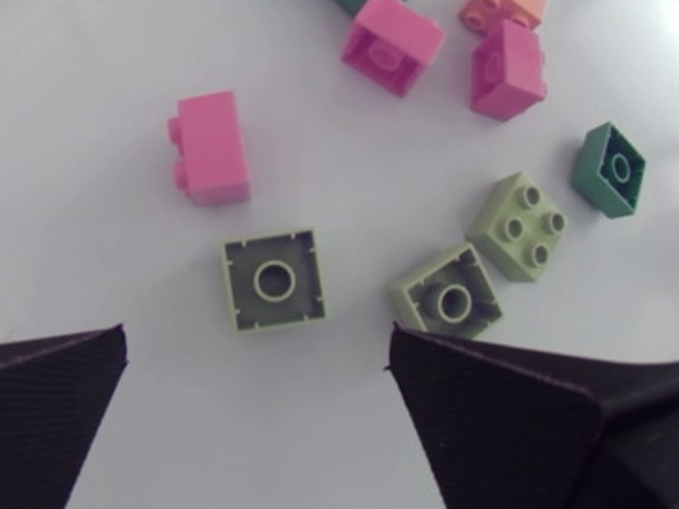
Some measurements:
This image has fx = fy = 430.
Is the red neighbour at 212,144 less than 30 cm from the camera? Yep
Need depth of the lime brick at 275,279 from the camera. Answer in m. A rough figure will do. 0.14 m
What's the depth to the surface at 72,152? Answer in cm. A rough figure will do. 14 cm
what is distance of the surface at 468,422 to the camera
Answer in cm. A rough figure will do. 8 cm
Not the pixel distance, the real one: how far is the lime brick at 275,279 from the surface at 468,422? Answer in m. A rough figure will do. 0.08 m
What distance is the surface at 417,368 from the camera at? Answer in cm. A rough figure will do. 10 cm
